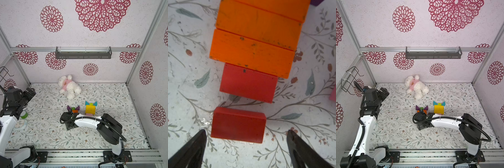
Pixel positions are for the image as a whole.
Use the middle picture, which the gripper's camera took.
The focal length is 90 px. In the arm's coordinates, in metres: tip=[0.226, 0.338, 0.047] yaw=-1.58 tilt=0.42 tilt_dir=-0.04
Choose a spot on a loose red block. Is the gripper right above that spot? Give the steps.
Loose red block: at (238, 124)
Where the gripper would land: (247, 129)
Gap right in the image ≈ -0.010 m
Gap up in the image ≈ 0.005 m
Image right, in the arm's axes = (cos(yaw), sin(yaw)) = (cos(-1.58), sin(-1.58)) = (-0.009, -1.000)
Image up, in the arm's axes = (-sin(yaw), cos(yaw)) = (1.000, -0.009)
Move = gap right × image right + gap up × image up = -0.010 × (-0.009, -1.000) + 0.005 × (1.000, -0.009) = (0.005, 0.010) m
Target = tip + move = (0.226, 0.338) + (0.005, 0.010) = (0.231, 0.348) m
Distance to move = √(0.005² + 0.010²) = 0.011 m
Lined up (within 0.02 m)? 0.011 < 0.02, so yes
